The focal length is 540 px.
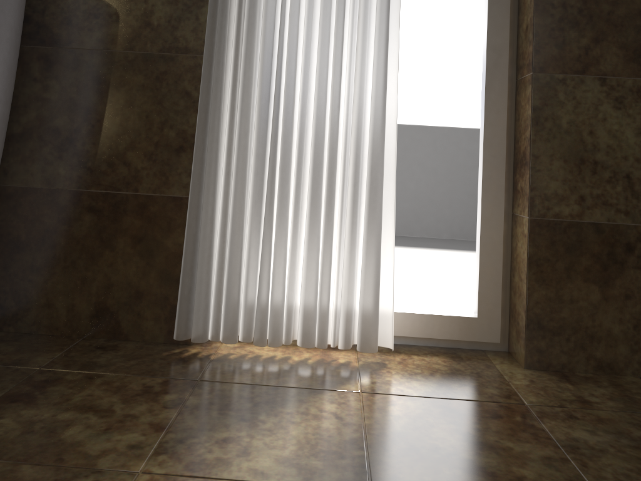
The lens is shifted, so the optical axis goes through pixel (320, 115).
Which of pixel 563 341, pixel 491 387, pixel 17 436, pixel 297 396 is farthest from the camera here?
pixel 563 341

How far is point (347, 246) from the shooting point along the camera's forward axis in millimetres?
1280

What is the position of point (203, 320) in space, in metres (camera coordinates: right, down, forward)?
(-0.27, 0.47, 1.25)

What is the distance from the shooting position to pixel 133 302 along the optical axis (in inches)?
52.2

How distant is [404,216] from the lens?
3.86 metres

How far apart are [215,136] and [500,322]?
2.86ft

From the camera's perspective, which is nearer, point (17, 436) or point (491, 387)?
point (17, 436)

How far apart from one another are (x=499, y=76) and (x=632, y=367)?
2.51 ft

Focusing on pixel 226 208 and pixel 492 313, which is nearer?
pixel 226 208

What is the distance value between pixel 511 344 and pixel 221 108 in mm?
950

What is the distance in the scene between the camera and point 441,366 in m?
1.27

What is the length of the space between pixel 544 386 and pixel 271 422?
0.62 m

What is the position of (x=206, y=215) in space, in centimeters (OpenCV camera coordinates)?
(-27, 24, 128)

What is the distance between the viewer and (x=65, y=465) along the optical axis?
79 cm

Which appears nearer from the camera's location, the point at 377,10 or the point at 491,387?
the point at 491,387

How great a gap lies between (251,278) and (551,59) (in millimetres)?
909

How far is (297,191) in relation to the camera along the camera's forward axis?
4.27 ft

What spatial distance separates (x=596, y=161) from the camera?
132cm

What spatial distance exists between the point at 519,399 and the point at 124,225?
38.4 inches

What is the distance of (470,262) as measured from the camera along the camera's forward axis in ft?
9.56

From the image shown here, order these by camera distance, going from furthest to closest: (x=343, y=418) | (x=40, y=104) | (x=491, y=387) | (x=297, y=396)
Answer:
(x=40, y=104), (x=491, y=387), (x=297, y=396), (x=343, y=418)

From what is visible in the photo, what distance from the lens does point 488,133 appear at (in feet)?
4.72

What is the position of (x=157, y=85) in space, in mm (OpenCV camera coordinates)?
(-414, -77, 1372)
